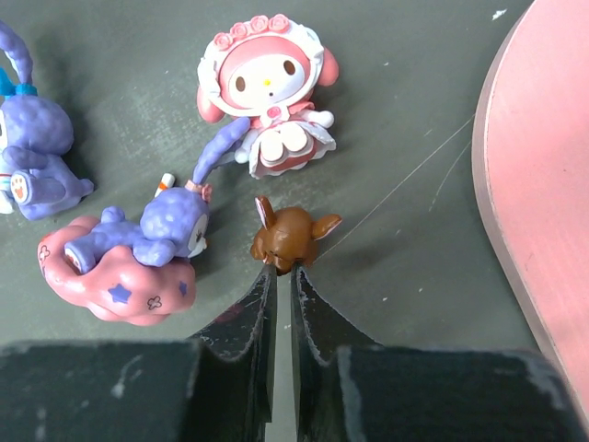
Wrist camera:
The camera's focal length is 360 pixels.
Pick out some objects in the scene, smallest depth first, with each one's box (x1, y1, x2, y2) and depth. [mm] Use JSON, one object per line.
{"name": "pink cloud figurine base", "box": [38, 216, 196, 326], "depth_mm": 129}
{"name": "pink board", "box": [472, 0, 589, 425], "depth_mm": 130}
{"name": "pink and white figurine", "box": [197, 14, 339, 179], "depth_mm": 136}
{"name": "purple rabbit figurine", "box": [64, 117, 250, 274], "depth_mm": 138}
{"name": "purple rabbit figurine", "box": [0, 21, 94, 220], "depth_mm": 160}

